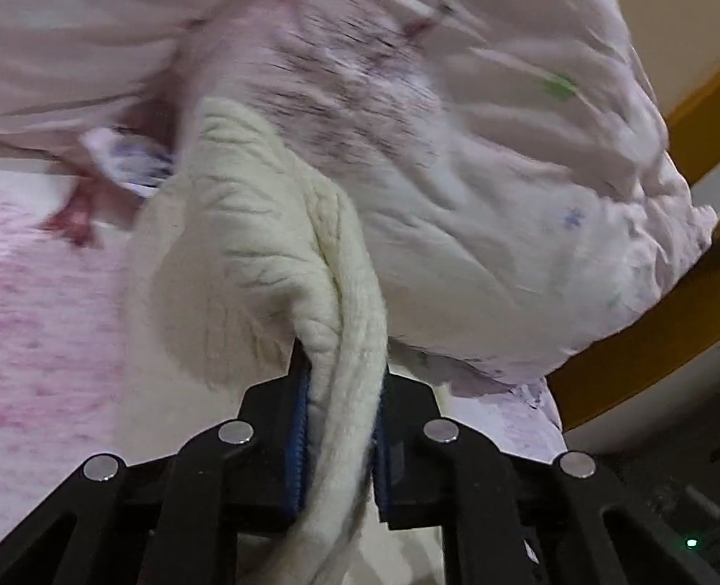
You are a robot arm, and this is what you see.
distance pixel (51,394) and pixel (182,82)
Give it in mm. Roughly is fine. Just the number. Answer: 206
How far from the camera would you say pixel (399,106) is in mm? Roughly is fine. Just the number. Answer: 233
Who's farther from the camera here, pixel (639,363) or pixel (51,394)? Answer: pixel (639,363)
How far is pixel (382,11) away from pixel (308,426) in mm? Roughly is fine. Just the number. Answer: 212
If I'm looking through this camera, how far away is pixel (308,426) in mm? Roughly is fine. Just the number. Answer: 91
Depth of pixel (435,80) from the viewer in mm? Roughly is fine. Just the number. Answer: 238
